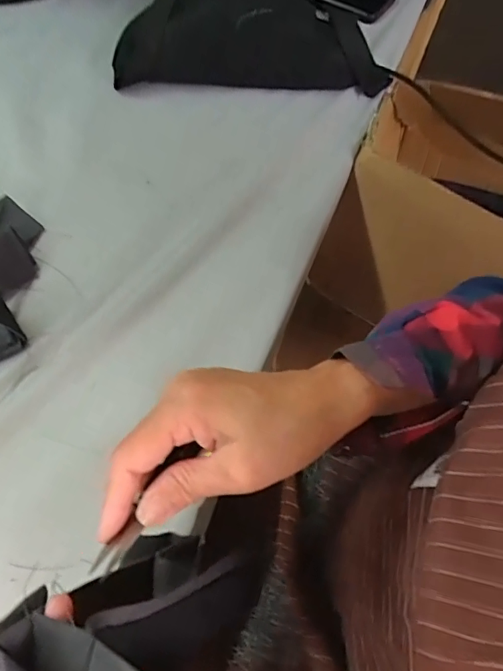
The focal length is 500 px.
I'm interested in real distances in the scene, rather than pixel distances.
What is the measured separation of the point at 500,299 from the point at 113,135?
0.418 meters

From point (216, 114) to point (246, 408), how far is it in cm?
42.2

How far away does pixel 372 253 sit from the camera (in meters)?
0.610

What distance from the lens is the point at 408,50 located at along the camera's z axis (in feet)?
3.083

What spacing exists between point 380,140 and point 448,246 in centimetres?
59.8

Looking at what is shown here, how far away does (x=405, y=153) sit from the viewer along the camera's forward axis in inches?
43.70

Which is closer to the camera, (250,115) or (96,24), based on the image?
(250,115)

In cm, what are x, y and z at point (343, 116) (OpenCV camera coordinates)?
(10.0, -24.0, 55.9)

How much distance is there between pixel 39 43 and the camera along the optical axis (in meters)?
0.648

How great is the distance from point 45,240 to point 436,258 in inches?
16.45

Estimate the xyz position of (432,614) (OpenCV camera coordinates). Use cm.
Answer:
(8.2, 12.6, 22.9)

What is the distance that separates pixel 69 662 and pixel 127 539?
5.4 centimetres

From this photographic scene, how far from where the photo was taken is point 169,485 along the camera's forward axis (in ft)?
0.796

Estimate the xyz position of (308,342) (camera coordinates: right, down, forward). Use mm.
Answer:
(79, 10, 706)

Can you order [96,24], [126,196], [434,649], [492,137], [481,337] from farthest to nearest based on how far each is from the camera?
[492,137] → [96,24] → [126,196] → [481,337] → [434,649]

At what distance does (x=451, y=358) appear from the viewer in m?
0.287

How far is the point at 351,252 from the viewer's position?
24.43 inches

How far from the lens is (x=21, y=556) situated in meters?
0.343

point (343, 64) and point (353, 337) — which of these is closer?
point (343, 64)

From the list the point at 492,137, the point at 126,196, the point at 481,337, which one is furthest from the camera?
the point at 492,137

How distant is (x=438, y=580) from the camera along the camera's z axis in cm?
23.4

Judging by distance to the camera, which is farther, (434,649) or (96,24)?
(96,24)

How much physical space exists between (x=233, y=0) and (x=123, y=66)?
14.4 cm
